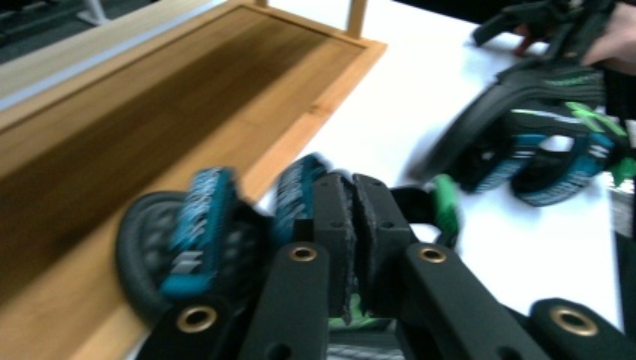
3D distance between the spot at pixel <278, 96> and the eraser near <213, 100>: not in this picture
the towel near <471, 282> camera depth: not visible
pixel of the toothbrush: can't see any toothbrush
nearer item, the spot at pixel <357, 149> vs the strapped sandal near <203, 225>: the strapped sandal near <203, 225>
